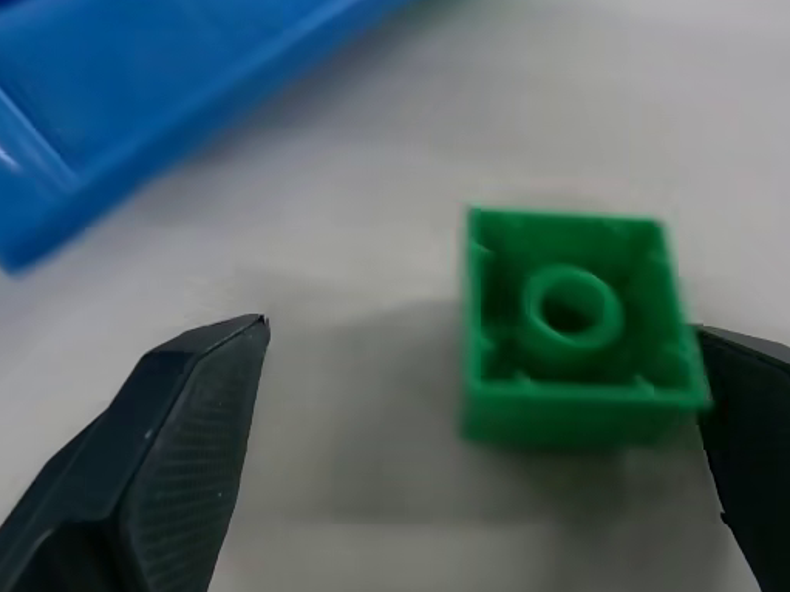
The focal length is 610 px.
<question>Give your best guess for how wide the green block seen at (583, 356) is. Report lengths in centimeters. Format: JSON</question>
<answer>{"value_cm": 3.1}</answer>
<question>What's the range from the camera to the blue block seen at (27, 88) (centimeters)? Format: JSON</question>
<answer>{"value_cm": 9.2}</answer>
